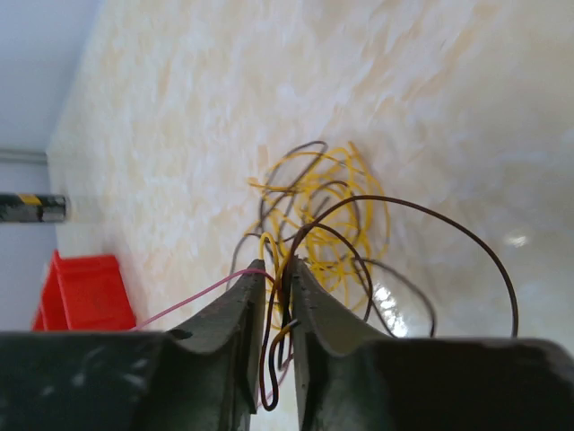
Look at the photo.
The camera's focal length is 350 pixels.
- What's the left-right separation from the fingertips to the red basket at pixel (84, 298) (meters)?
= 0.256 left
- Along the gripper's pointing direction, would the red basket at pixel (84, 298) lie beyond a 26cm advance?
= no
